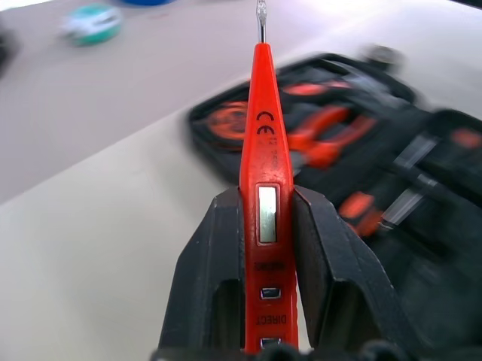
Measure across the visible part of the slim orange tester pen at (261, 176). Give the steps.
Physical span ≈ 1.6 cm
Opposite edges: (240, 177), (292, 175)
Span in the image = √((292 - 240)² + (177 - 175)²) = 52 px
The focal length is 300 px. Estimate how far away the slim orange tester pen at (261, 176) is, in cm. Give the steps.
Depth = focal length × physical span / span in the image = 300 × 1.6 / 52 = 9.2 cm
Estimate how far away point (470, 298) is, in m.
0.195
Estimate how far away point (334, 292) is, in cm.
6.0
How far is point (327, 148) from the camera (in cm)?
25.1
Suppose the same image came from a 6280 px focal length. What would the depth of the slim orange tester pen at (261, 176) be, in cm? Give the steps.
Depth = focal length × physical span / span in the image = 6280 × 1.6 / 52 = 193.2 cm
